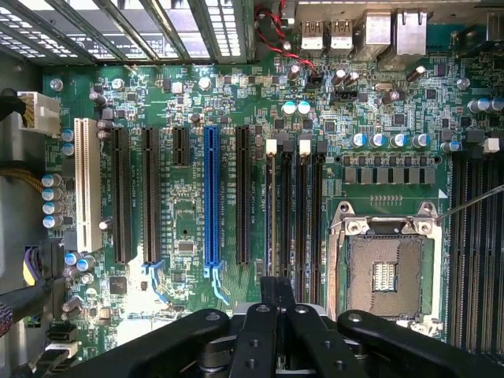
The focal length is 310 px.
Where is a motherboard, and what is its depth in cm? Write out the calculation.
Position in the image: (213, 179)
Edge pixels: (59, 203), (451, 182)
Span in pixels = √((451 − 59)² + (203 − 182)²) = 393 px
True span ≈ 26.6 cm
Distance = focal length × true span / span in pixels = 310 × 26.6 / 393 = 21.0 cm
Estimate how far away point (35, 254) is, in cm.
18.4
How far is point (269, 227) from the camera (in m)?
0.209
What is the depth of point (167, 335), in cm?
9.2
